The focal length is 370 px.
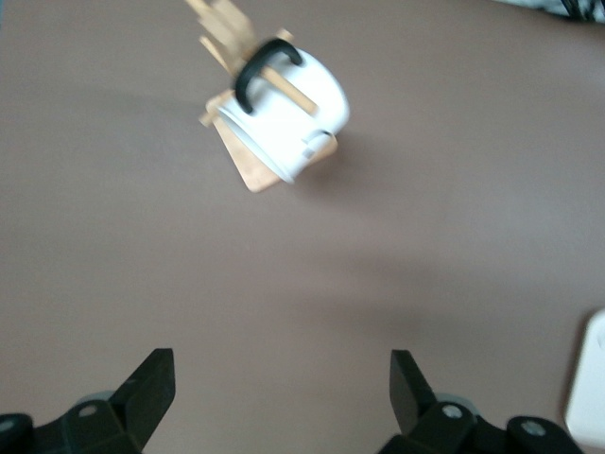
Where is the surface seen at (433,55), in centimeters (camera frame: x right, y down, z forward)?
(20.5, -28.1, 58.3)

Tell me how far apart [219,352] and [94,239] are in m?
0.281

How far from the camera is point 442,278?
1.973 feet

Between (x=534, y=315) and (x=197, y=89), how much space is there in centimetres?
66.7

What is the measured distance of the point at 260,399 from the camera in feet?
2.021

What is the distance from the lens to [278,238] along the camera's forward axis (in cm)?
60.2

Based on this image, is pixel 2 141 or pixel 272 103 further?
pixel 2 141

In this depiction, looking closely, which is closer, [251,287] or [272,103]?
[272,103]

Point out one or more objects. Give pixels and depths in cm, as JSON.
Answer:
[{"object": "cup", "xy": [288, 113], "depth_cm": 30.7}]

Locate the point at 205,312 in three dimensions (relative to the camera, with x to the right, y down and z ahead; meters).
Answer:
(-0.166, 0.136, 0.610)

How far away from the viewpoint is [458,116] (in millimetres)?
587

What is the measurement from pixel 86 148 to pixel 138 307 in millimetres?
277

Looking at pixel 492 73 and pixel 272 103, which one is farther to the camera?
pixel 492 73

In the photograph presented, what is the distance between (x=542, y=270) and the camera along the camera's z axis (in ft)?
1.964

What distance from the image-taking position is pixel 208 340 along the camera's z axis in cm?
61.2

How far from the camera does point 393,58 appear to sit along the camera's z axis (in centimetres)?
58.4

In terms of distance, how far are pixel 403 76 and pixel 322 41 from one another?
0.141m

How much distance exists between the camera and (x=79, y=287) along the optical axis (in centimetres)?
61.0
